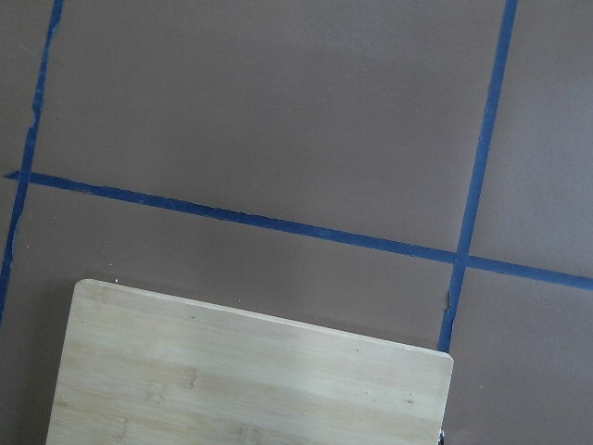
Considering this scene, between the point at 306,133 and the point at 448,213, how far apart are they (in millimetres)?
143

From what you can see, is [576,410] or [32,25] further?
[32,25]

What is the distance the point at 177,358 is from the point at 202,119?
211mm

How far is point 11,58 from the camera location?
395mm

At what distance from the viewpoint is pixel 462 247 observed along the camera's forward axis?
14.63 inches

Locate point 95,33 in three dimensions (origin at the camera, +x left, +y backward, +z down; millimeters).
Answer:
(185, -391, -171)

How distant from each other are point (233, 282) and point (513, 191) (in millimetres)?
257

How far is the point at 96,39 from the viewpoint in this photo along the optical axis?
0.391 m

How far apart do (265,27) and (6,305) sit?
0.347m

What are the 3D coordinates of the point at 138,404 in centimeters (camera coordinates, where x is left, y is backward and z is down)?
(13.7, -36.9, 15.8)

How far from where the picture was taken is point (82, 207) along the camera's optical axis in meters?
0.390

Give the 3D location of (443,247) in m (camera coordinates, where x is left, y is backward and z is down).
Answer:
(-0.127, -0.372, 0.023)

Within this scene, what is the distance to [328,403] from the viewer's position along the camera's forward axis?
1.186 ft

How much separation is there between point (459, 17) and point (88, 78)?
33.6 cm

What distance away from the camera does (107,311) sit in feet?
1.224

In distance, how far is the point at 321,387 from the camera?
1.188ft

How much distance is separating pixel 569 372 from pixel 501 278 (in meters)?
0.098

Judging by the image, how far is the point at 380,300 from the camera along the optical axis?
14.74 inches

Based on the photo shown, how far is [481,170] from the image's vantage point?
14.62 inches

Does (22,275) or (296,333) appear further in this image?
(22,275)
